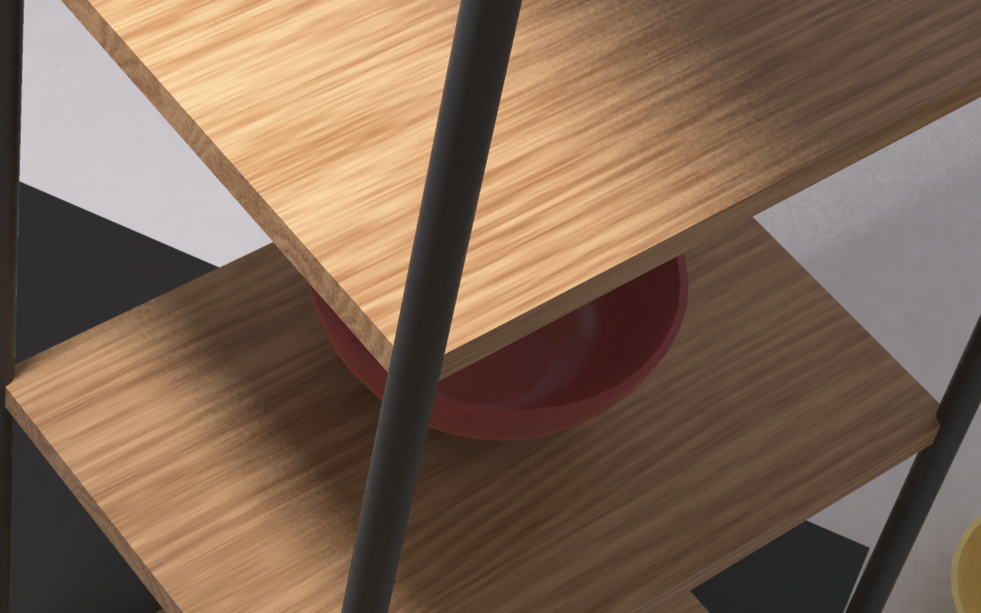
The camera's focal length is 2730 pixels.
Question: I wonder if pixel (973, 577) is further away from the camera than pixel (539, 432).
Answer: yes

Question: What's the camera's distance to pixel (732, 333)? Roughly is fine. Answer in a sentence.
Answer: The range from the camera to pixel (732, 333) is 105 cm.

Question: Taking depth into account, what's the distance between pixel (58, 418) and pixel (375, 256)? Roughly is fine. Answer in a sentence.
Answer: Taking depth into account, pixel (58, 418) and pixel (375, 256) are 27 cm apart.

